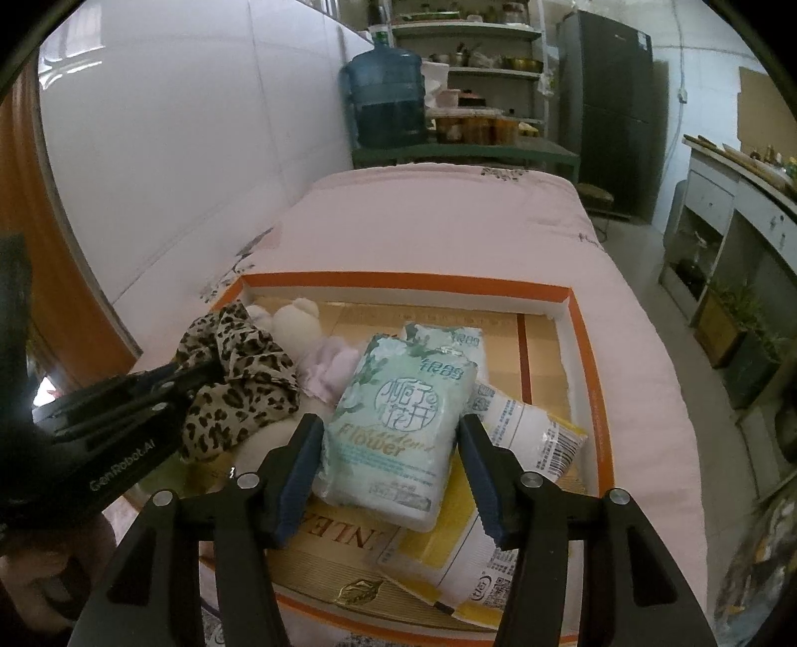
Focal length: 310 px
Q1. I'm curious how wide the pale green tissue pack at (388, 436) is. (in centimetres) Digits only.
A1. 4.8

